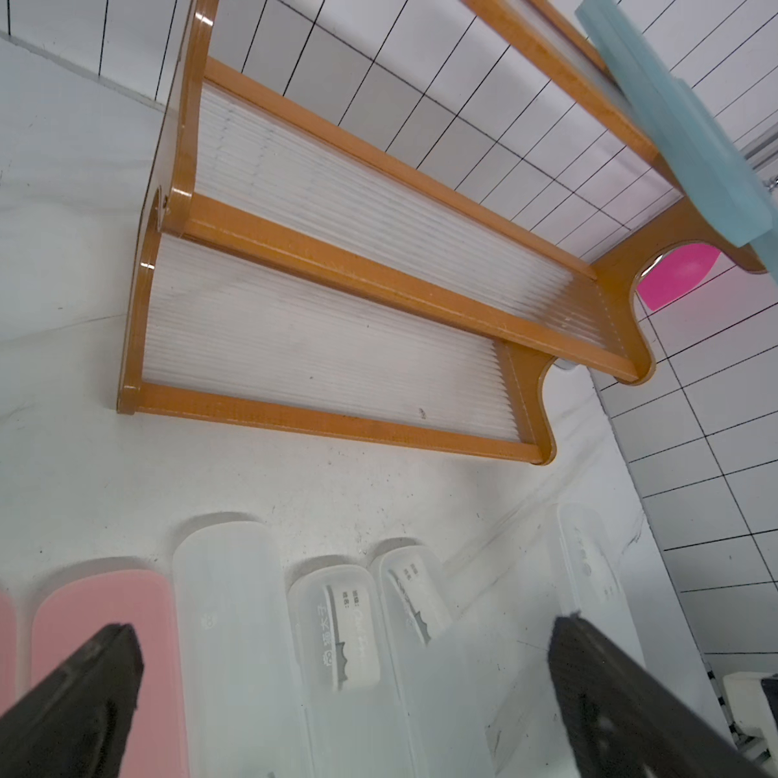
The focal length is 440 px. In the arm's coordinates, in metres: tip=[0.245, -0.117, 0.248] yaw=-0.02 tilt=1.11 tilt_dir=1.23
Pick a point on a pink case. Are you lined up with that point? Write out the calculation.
Pink case: pixel (131, 595)
Going straight down, the gripper lands at: (121, 661)
Error right in the image ≈ -0.004 m
Error up in the image ≈ 0.033 m
Image right, in the arm's axes = (cos(yaw), sin(yaw)) = (cos(-0.02), sin(-0.02)) = (1.000, -0.020)
Image up, in the arm's axes = (-sin(yaw), cos(yaw)) = (0.020, 1.000)
Move = error right × image right + error up × image up = -0.004 × (1.000, -0.020) + 0.033 × (0.020, 1.000) = (-0.003, 0.033) m
New position = tip + move = (0.245, -0.117) + (-0.003, 0.033) = (0.242, -0.084) m
Distance to move = √((-0.003)² + 0.033²) = 0.033 m
Lined up (within 0.02 m)? 0.033 ≥ 0.02, so no
